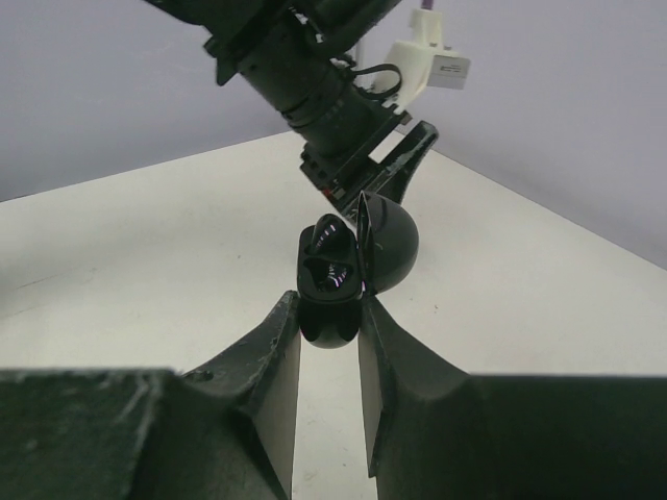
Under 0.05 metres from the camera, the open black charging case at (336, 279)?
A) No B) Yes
A) No
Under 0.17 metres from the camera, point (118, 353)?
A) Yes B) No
B) No
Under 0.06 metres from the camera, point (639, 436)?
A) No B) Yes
B) Yes
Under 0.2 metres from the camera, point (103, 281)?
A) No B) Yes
A) No
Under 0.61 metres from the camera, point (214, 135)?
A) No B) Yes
A) No
